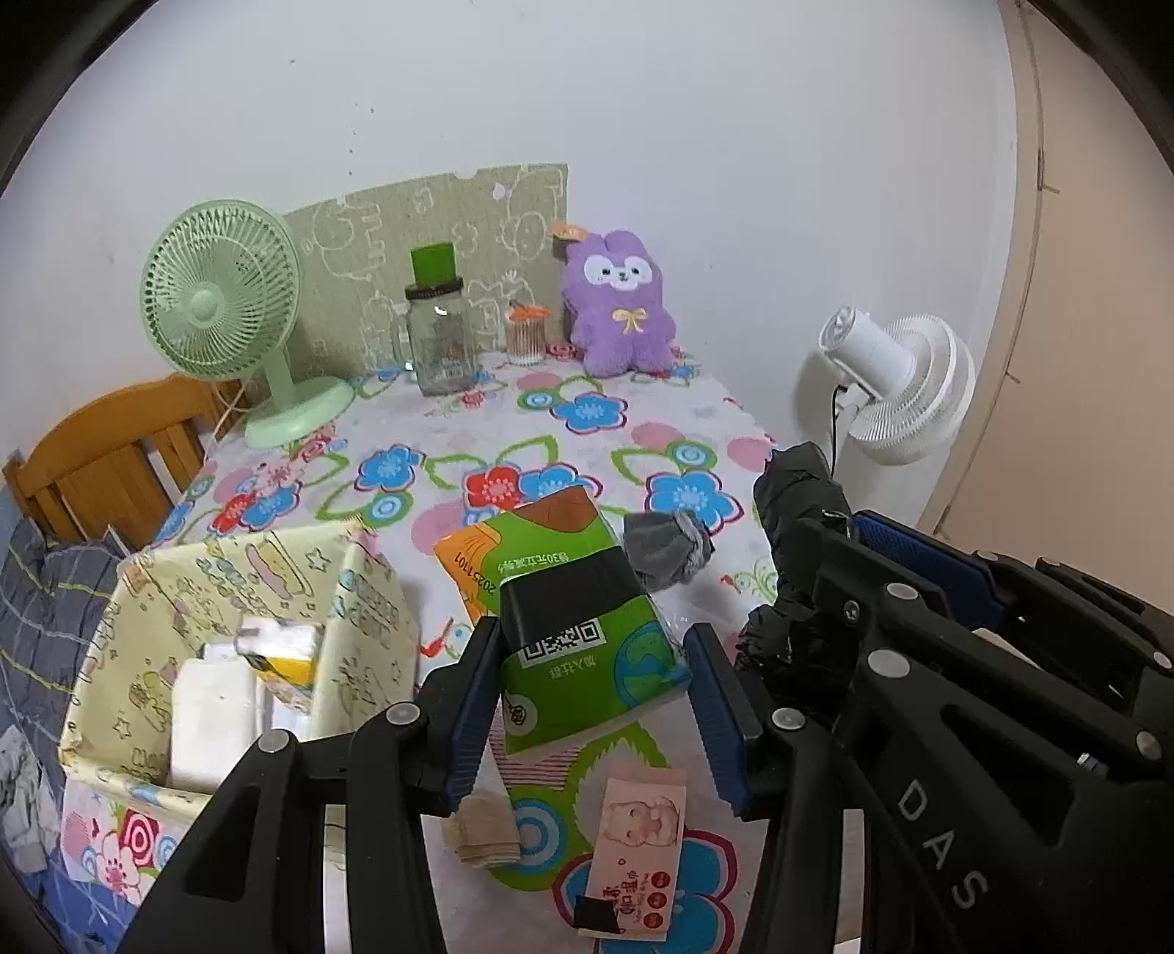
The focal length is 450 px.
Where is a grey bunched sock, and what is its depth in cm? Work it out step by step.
Pixel: (668, 547)
Edges: (658, 511), (679, 584)
Apparent size = √((679 - 658)² + (584 - 511)²) = 76 px
True size ≈ 5.0 cm
Distance = focal length × true size / apparent size = 450 × 5.0 / 76 = 29.6 cm
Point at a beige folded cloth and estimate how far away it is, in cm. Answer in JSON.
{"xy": [485, 834], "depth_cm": 16.7}
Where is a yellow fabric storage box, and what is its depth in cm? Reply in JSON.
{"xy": [367, 624], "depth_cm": 18.7}
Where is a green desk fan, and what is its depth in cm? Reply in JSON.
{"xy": [228, 309], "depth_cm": 31.8}
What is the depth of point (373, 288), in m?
0.55
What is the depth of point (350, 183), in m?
0.43
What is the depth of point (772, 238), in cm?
61.0
